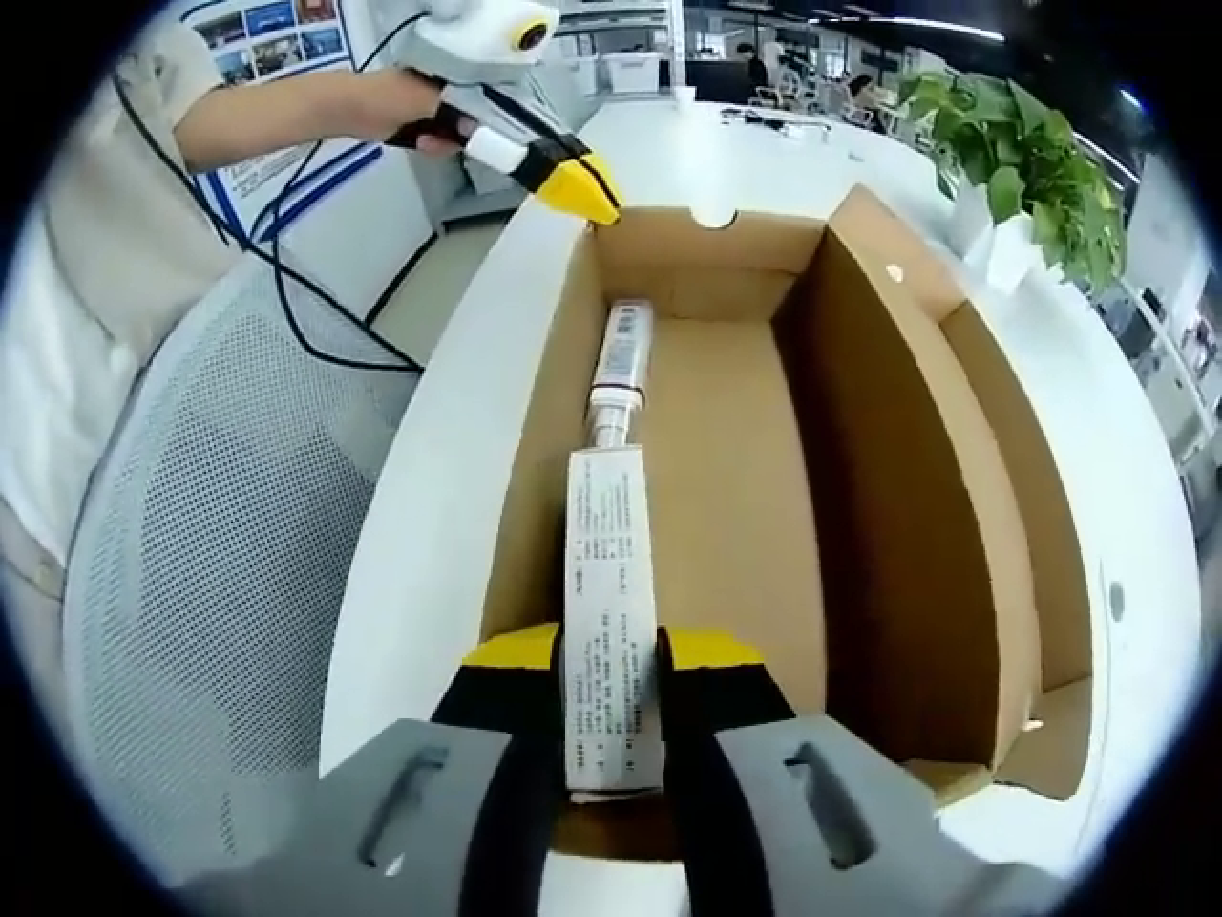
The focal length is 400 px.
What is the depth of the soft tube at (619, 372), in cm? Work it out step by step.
Actual size ≈ 2.7 cm
Edge pixels: (596, 368), (645, 378)
Apparent size = sqrt((645 - 596)^2 + (378 - 368)^2) = 50 px
Distance from the camera = focal length * actual size / apparent size = 400 * 2.7 / 50 = 21.6 cm
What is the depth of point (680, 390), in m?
0.241
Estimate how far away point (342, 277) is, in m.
1.381
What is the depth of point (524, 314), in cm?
30.3
